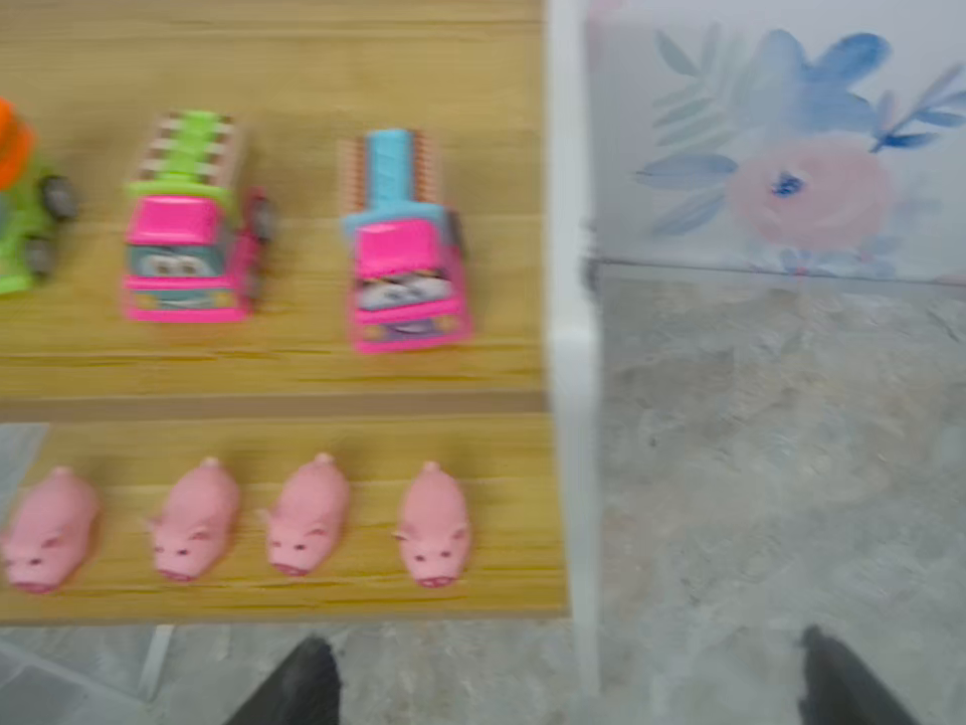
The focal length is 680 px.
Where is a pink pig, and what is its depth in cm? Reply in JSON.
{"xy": [47, 535], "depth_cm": 30.5}
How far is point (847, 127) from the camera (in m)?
0.55
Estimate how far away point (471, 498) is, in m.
0.34
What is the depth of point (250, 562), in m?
0.32
